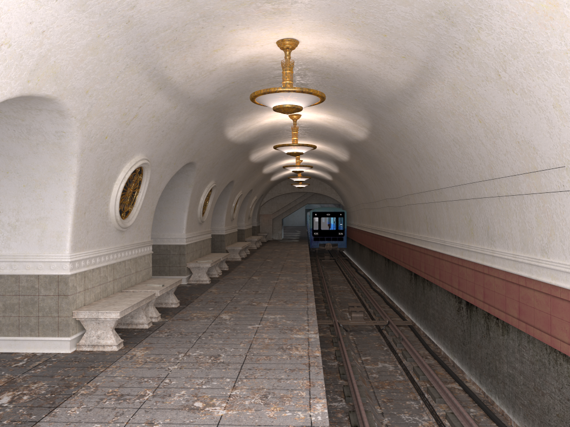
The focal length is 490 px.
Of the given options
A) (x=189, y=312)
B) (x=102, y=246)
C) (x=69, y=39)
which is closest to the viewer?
(x=69, y=39)

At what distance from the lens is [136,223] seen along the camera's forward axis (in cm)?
852

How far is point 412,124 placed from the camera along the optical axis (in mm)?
8258

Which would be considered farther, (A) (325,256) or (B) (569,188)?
(A) (325,256)

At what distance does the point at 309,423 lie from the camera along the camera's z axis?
407 centimetres

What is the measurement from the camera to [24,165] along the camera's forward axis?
5.90 m

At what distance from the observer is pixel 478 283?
7.52 meters

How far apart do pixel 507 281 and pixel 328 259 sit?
79.6 ft

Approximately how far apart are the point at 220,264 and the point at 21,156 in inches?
382

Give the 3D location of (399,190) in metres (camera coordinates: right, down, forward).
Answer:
(2.91, -0.57, 12.51)

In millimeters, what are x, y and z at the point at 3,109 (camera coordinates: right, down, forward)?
(-2915, -1076, 5114)

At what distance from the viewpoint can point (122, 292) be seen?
25.2ft

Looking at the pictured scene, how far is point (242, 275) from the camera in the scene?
13.8m

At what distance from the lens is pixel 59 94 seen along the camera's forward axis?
4.80 m

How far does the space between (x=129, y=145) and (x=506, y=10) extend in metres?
5.10

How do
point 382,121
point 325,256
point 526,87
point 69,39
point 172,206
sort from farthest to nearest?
point 325,256
point 172,206
point 382,121
point 526,87
point 69,39

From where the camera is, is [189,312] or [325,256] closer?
[189,312]

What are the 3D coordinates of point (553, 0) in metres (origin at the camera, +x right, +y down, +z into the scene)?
(1.91, -1.51, 3.51)

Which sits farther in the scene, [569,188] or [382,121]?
[382,121]

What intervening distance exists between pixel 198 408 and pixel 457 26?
426 centimetres

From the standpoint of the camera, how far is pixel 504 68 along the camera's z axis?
4696 mm

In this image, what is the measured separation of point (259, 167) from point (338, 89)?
1048 cm

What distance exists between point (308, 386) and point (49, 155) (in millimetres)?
3950
